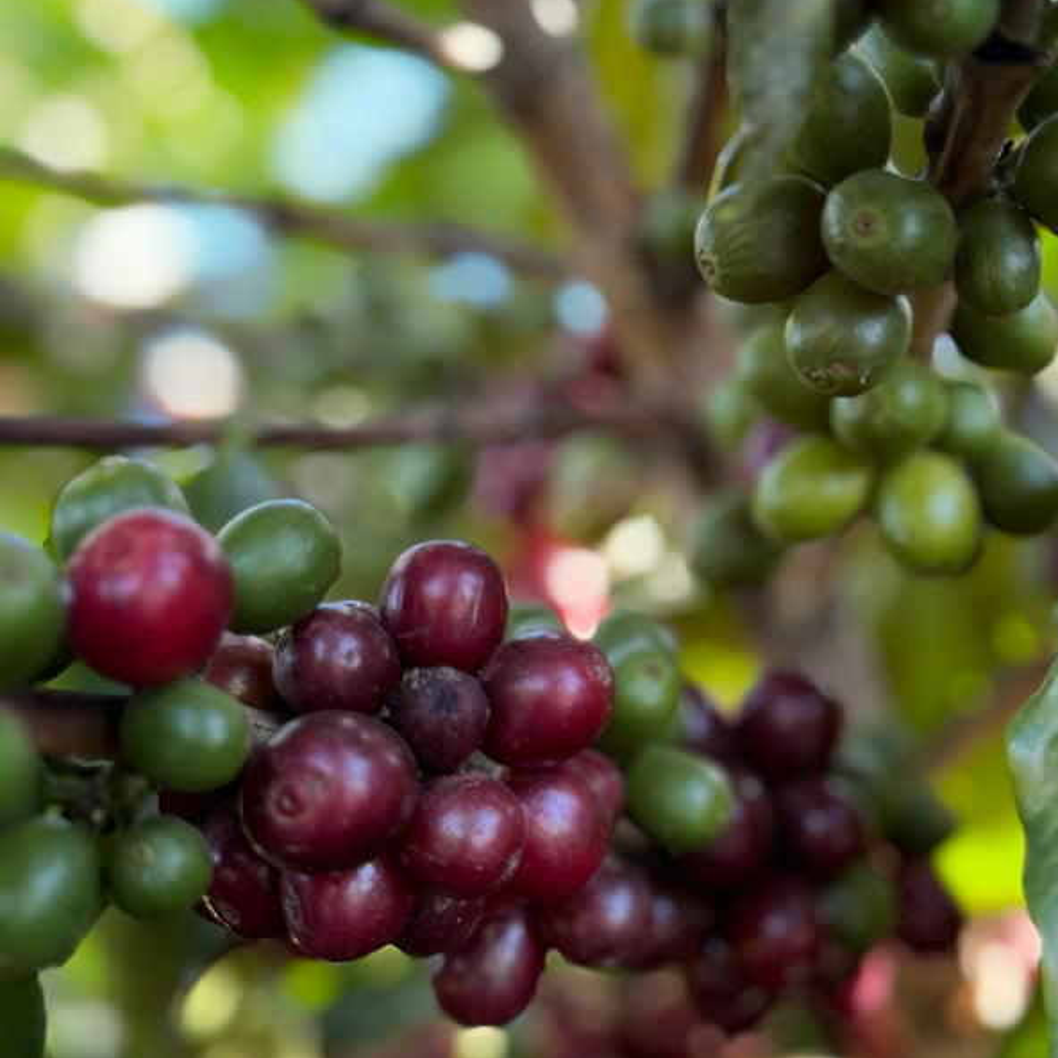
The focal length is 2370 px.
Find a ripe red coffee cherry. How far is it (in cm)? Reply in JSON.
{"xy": [147, 597], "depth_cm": 18.2}
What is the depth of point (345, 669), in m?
0.200
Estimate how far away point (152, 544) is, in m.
0.184
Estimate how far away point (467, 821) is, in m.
0.197
